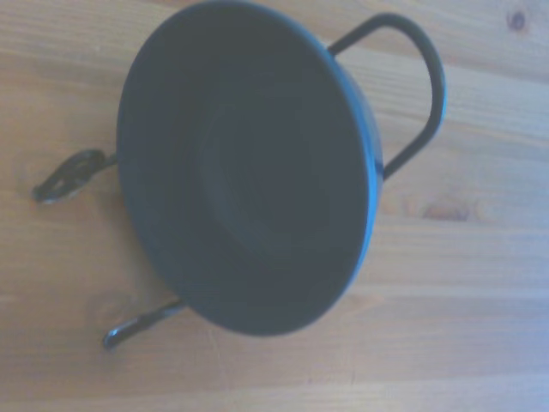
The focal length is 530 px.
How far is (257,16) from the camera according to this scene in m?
0.192

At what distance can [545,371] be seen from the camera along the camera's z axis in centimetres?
34.5

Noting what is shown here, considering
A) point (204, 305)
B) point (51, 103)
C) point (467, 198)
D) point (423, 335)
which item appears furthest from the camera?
point (467, 198)

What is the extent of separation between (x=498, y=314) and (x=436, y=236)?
0.065 meters

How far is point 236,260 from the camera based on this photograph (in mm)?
254

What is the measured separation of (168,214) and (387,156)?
149 mm

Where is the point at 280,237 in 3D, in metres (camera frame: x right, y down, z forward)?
(0.003, 0.014, 0.253)

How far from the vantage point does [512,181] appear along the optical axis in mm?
368

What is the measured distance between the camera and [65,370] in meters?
0.241

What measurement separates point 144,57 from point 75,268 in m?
0.104

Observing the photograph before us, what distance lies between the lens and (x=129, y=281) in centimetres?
25.9

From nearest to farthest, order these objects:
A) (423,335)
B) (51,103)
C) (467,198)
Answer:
(51,103)
(423,335)
(467,198)

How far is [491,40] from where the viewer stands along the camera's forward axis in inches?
15.25

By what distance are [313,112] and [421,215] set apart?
139 millimetres

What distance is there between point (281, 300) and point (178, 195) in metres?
0.075

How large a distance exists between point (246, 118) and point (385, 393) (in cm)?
17.2

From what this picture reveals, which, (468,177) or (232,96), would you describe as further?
(468,177)

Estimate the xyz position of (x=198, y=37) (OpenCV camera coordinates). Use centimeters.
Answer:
(-3.0, -7.0, 21.5)

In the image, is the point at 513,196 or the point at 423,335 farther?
the point at 513,196

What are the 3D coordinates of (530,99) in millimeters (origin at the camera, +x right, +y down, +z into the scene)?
(189, -80, 390)

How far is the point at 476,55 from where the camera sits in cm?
37.9

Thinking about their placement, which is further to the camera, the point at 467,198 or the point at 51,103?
the point at 467,198

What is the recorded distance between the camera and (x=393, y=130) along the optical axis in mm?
339
